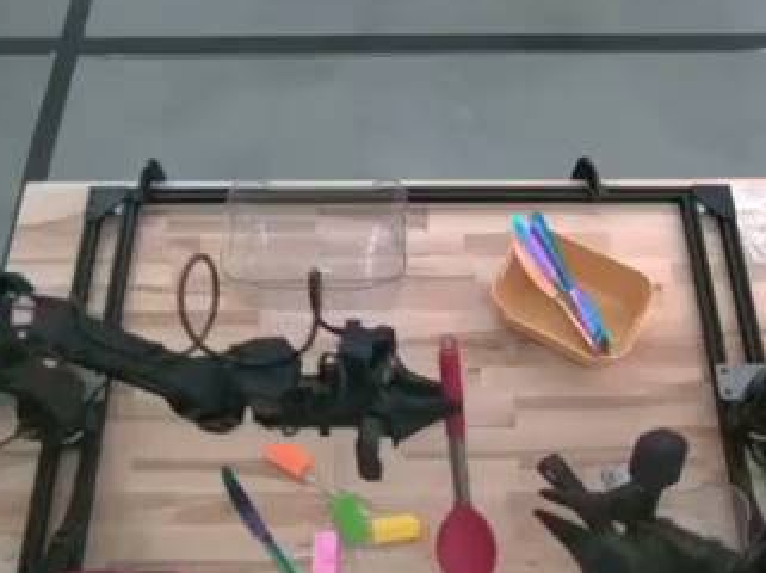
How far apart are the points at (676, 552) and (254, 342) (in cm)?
40.0
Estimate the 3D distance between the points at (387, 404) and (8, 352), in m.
0.348
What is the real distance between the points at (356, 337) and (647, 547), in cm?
32.4
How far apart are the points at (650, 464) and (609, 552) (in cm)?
7.6
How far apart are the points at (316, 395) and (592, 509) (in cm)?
28.6
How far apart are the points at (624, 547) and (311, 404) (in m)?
0.340
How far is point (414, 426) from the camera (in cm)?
76.0
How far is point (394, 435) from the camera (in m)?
0.745
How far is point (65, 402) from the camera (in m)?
0.896
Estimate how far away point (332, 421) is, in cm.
76.2
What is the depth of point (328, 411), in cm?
75.8
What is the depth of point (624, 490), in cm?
59.3
